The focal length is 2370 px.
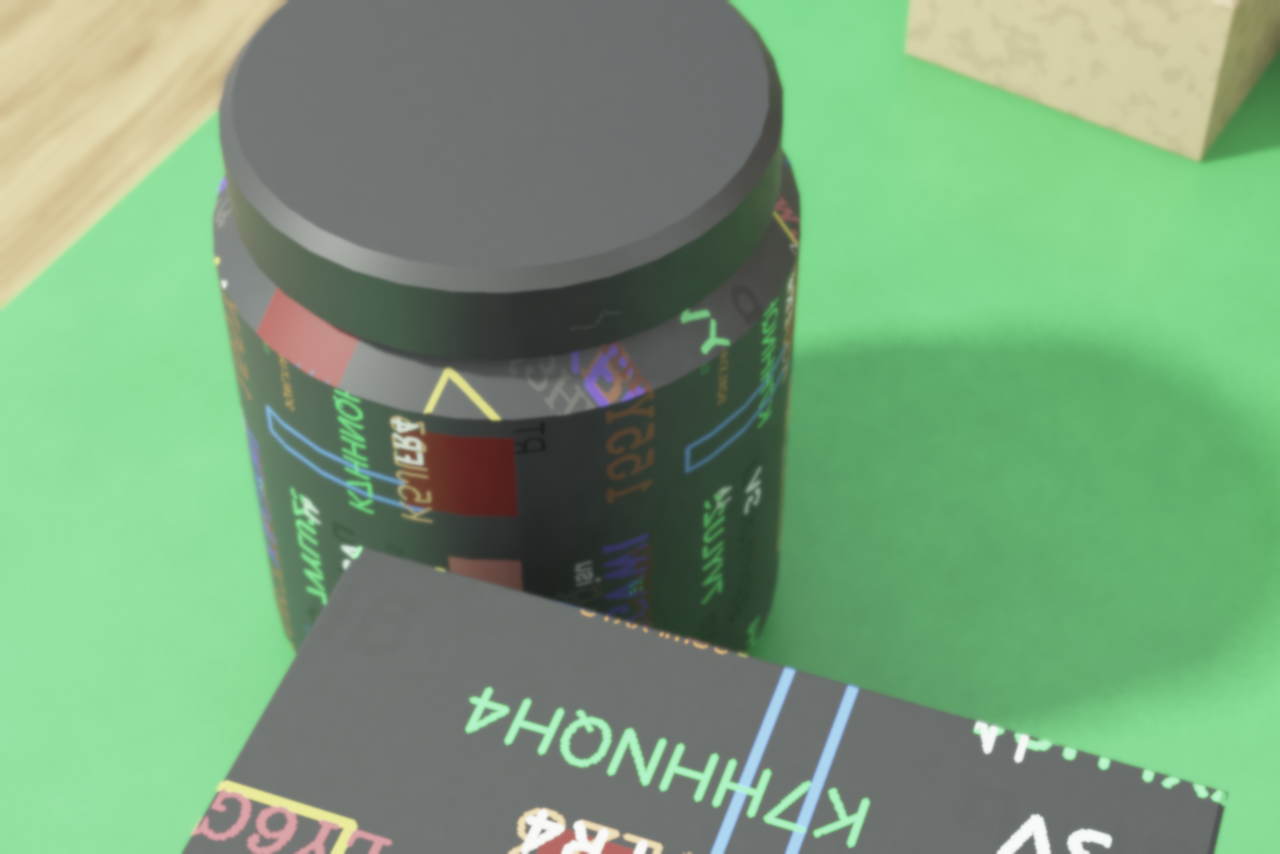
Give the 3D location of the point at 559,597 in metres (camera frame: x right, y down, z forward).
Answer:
(-0.011, 0.022, 0.309)

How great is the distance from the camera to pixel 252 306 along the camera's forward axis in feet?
0.97

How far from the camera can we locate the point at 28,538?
371 millimetres

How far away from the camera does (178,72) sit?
67.77 inches

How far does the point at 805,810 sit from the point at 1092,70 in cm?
21.4

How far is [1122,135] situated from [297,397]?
0.20 metres

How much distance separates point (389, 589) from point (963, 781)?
0.232 feet

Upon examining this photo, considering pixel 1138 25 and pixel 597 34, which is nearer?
pixel 597 34

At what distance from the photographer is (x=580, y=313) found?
0.909ft

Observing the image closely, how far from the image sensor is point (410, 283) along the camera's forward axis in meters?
0.27

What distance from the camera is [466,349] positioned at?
0.28m

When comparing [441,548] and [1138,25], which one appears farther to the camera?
[1138,25]

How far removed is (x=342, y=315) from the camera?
0.28 m

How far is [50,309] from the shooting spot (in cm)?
40.7

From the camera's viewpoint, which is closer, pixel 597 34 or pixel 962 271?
pixel 597 34

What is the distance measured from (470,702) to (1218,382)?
6.92 inches

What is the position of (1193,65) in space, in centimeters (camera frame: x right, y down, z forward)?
(9.8, -6.4, 42.0)
